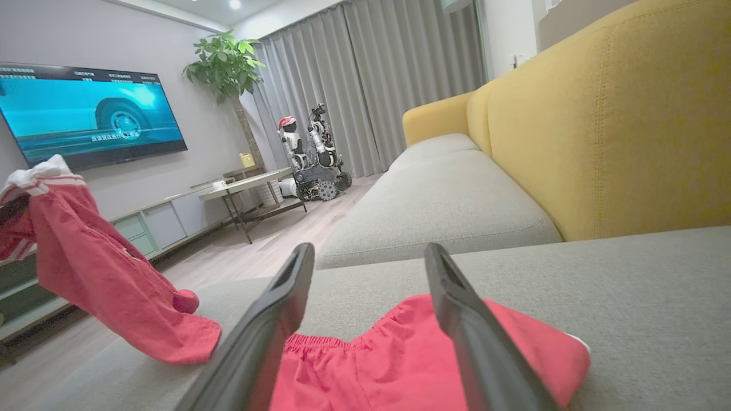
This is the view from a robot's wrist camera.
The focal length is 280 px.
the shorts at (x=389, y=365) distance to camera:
0.22 m.
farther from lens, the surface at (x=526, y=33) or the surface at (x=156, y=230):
The surface at (x=156, y=230).
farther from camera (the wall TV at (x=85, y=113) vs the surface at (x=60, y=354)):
The wall TV at (x=85, y=113).
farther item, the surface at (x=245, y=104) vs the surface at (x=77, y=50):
The surface at (x=245, y=104).
